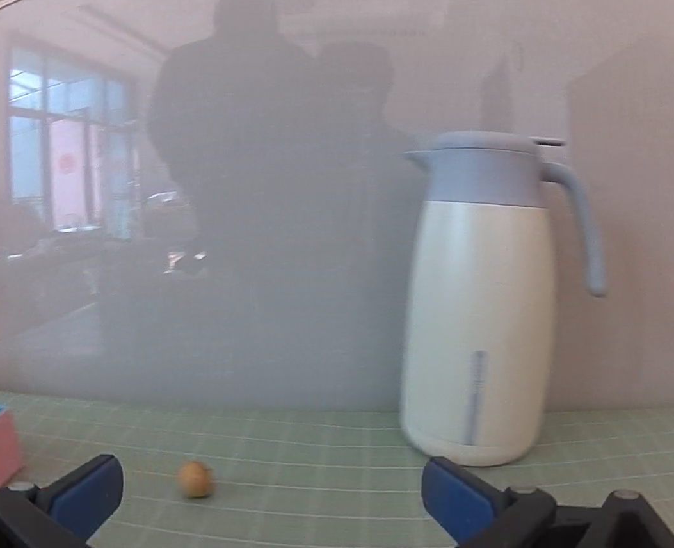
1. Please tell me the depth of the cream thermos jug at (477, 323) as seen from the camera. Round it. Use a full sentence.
Measured from the camera, the cream thermos jug at (477, 323) is 35 centimeters away.
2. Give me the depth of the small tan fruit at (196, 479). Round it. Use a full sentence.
Along the camera's viewing axis, the small tan fruit at (196, 479) is 31 centimeters out.
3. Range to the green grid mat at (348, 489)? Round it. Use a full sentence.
In camera coordinates, the green grid mat at (348, 489) has a depth of 33 centimeters.
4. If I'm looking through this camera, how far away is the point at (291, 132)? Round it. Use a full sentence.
The range from the camera to the point at (291, 132) is 46 centimeters.
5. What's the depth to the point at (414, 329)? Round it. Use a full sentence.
Along the camera's viewing axis, the point at (414, 329) is 39 centimeters out.
